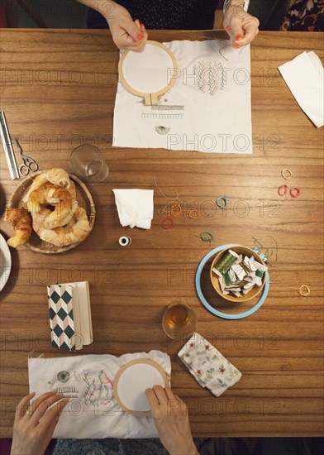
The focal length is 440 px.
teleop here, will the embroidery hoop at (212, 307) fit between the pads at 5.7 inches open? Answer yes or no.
No.
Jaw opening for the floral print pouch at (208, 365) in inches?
3.6 inches.
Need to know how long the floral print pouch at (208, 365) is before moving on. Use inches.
6.3 inches.
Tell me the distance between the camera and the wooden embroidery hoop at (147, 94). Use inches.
46.1 inches.
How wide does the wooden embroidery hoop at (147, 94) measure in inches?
6.1 inches.
